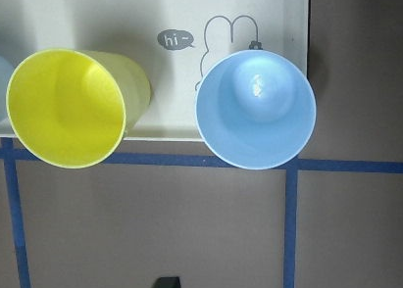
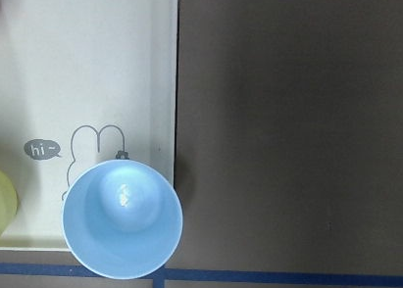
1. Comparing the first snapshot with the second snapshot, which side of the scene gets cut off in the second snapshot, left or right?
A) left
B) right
A
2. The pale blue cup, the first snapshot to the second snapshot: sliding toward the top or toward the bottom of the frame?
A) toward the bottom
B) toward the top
A
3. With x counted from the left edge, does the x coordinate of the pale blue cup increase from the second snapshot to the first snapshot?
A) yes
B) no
A
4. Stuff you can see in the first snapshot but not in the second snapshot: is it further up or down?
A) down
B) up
A
